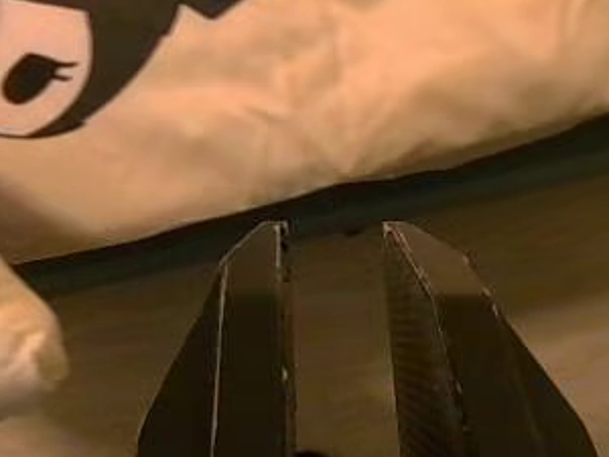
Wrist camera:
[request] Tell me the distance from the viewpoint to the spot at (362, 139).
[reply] Estimated at 0.304 metres.
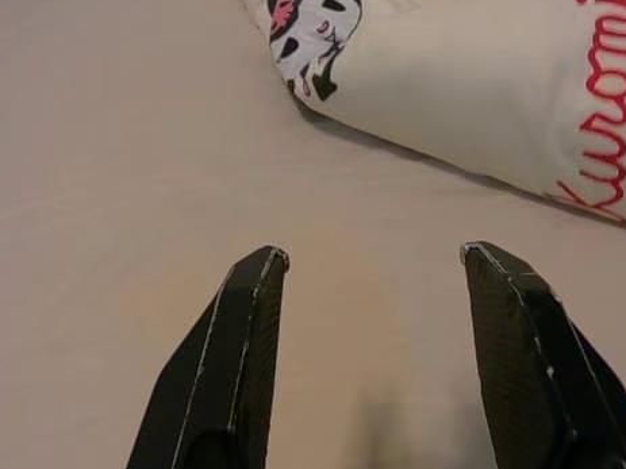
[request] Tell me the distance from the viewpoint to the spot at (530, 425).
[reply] Estimated at 0.077 metres.
